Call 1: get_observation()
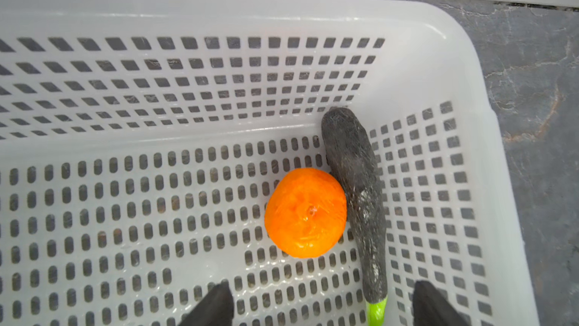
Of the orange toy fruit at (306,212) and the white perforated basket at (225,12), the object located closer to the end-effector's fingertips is the orange toy fruit.
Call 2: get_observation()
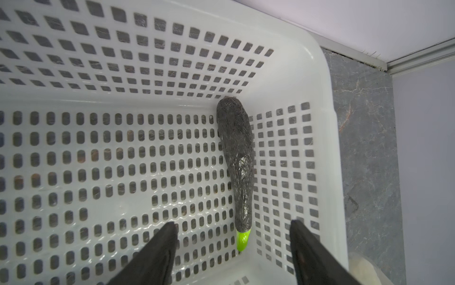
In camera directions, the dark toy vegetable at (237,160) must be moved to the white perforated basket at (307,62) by 5.7 centimetres right, 8.2 centimetres up and 4.1 centimetres back.
